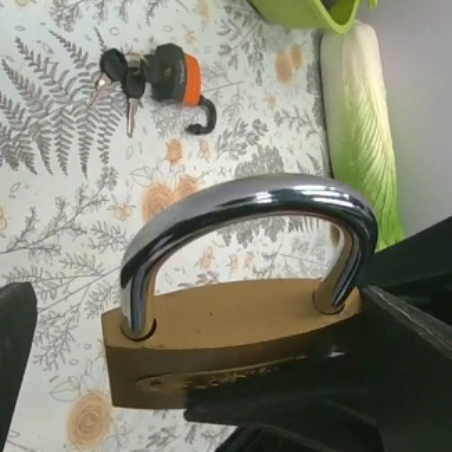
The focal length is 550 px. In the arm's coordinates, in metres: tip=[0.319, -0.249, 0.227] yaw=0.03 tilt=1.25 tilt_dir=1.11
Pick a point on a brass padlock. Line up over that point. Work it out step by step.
Brass padlock: pixel (174, 344)
Going straight down, the gripper lands at: (193, 298)
Error right in the image ≈ -0.016 m
Error up in the image ≈ -0.012 m
Image right, in the arm's axes = (cos(yaw), sin(yaw)) = (cos(0.03), sin(0.03)) = (1.000, 0.030)
Image up, in the arm's axes = (-sin(yaw), cos(yaw)) = (-0.030, 1.000)
Move = error right * image right + error up * image up = -0.016 * (1.000, 0.030) + (-0.012) * (-0.030, 1.000) = (-0.016, -0.012) m
New position = tip + move = (0.319, -0.249) + (-0.016, -0.012) = (0.303, -0.261) m
Length of the move = sqrt((-0.016)^2 + (-0.012)^2) = 0.02000 m
Lined up to begin with (within 0.02 m)? 0.02000 >= 0.02, so no
